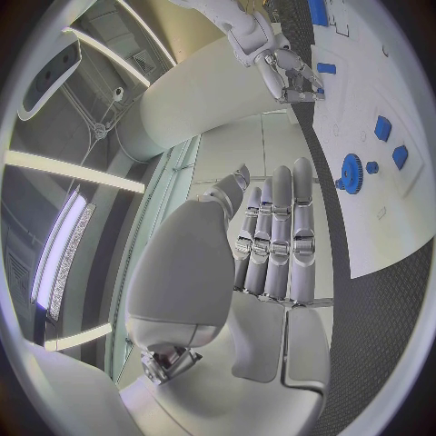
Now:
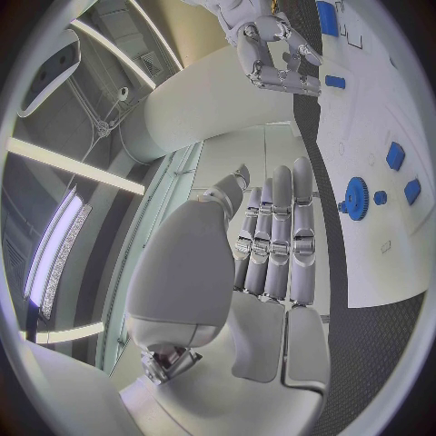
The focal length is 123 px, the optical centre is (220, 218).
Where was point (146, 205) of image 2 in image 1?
[147, 203]
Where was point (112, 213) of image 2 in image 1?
[113, 214]
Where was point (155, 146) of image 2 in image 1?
[153, 144]
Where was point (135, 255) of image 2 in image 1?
[139, 254]
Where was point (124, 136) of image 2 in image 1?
[121, 137]
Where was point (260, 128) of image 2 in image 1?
[256, 118]
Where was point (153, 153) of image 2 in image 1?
[150, 151]
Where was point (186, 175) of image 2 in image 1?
[185, 170]
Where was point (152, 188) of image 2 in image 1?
[151, 186]
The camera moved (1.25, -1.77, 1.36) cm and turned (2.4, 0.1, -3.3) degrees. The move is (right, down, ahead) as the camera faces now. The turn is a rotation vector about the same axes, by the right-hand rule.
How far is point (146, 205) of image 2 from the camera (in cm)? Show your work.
Match in image 1: (147, 203)
Lens distortion: too large to triangulate
Estimated depth ~ 169.9 cm
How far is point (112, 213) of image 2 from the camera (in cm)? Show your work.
Match in image 1: (113, 214)
Lens distortion: too large to triangulate
Estimated depth ~ 140.6 cm
